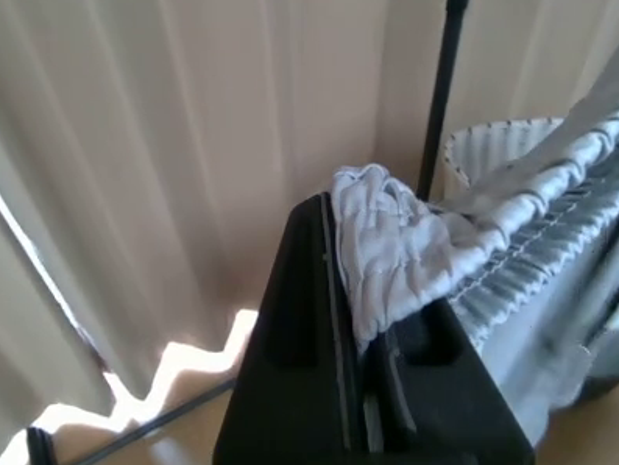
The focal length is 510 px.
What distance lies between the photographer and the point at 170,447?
3.236ft

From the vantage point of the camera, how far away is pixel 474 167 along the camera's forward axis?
96.6 cm

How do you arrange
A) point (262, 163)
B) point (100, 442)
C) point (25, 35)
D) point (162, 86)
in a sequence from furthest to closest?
point (100, 442) → point (262, 163) → point (162, 86) → point (25, 35)

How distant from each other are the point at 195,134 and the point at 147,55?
15.4cm

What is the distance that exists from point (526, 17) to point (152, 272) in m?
0.83

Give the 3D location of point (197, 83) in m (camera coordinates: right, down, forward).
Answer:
(-0.160, -0.211, 0.716)

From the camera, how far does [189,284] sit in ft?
3.02

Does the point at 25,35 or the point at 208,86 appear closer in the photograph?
the point at 25,35

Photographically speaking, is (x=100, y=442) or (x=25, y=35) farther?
(x=100, y=442)

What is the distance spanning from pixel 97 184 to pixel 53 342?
0.962ft

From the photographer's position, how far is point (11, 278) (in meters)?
0.71

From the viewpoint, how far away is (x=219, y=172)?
831 mm

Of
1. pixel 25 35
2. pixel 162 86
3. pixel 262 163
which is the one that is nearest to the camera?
pixel 25 35

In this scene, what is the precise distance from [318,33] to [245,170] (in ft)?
0.80

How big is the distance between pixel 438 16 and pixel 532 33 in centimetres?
24.0

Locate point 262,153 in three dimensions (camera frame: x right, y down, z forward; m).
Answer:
(-0.077, -0.128, 0.817)

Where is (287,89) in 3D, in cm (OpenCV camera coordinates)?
(-3.6, -22.5, 80.0)

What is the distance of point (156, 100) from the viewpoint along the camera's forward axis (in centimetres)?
68.6

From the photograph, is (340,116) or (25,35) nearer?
(25,35)

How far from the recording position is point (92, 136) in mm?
682

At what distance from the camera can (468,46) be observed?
939 mm

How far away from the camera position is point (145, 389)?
40.39 inches

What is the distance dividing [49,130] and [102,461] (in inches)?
25.81
